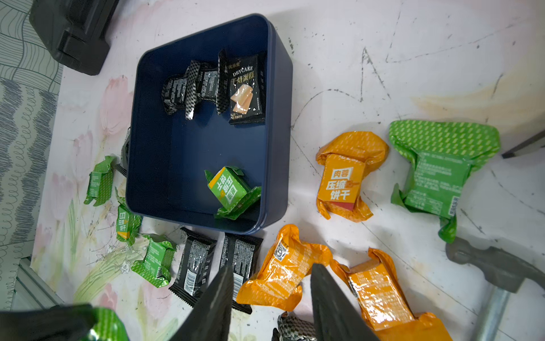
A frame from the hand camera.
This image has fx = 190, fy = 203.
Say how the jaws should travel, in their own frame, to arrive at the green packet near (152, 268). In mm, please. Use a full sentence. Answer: The TCP reaches the green packet near (152, 268) after a tool-frame translation of 161 millimeters left, 142 millimeters down and 112 millimeters forward.
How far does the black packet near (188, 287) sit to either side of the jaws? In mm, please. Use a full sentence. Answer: Relative to the jaws, the side-to-side position of the black packet near (188, 287) is 99 millimeters left.
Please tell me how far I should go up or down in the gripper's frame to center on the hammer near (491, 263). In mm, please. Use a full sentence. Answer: The TCP, moving up or down in the tool frame to center on the hammer near (491, 263), needs to go 25 millimeters down.
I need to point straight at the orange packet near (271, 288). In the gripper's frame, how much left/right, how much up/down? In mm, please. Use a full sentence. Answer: The in-plane displacement from the gripper axis to the orange packet near (271, 288) amounts to 1 millimeter right and 86 millimeters down.
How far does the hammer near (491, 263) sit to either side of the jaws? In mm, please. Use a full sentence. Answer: Relative to the jaws, the side-to-side position of the hammer near (491, 263) is 151 millimeters right.
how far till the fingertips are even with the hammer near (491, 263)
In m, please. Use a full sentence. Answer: In the pointing direction, the distance still to close between the jaws and the hammer near (491, 263) is 0.028 meters.
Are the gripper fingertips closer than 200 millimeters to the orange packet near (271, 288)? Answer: yes
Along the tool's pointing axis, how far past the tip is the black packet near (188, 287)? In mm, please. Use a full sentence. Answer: The along-axis distance from the fingertips to the black packet near (188, 287) works out to 83 millimeters.
